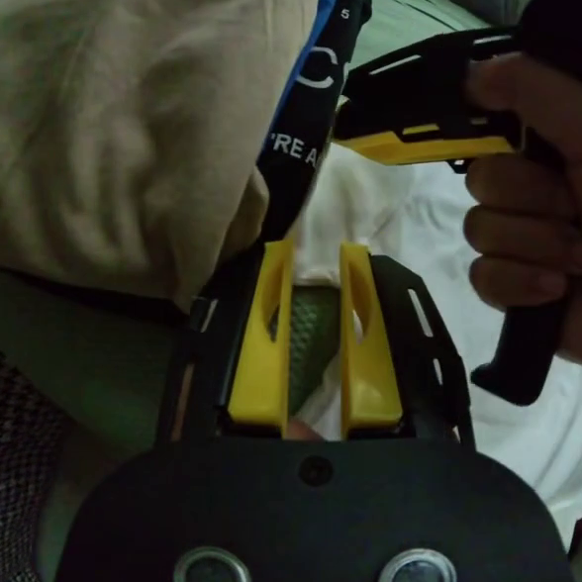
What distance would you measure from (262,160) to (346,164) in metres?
0.12

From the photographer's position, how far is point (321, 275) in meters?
0.24

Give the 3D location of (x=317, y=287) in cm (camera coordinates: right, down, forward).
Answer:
(2.3, -0.3, 24.3)

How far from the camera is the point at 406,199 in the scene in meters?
0.27

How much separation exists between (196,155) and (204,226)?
0.116ft

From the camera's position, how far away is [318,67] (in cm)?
18.1

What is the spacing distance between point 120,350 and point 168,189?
159 millimetres

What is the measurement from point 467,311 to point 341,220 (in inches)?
6.55

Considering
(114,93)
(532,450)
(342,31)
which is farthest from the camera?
(532,450)

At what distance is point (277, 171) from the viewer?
7.40 inches

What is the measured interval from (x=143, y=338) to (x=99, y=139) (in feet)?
0.52

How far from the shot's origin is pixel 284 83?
143 millimetres

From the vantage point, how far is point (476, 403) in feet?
0.78

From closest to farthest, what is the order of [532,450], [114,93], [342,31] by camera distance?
[114,93] → [342,31] → [532,450]

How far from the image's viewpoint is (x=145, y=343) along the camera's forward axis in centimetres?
21.7

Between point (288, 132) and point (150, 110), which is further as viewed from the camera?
point (288, 132)

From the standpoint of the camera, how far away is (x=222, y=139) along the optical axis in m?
0.12

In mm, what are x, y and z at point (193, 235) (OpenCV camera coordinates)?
(-49, -27, 133)

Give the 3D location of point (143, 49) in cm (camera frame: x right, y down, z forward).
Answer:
(-8.9, -13.2, 10.7)

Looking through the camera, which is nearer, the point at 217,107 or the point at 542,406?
the point at 217,107

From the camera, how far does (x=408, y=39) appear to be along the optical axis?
15.13 inches

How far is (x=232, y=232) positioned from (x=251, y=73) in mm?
91
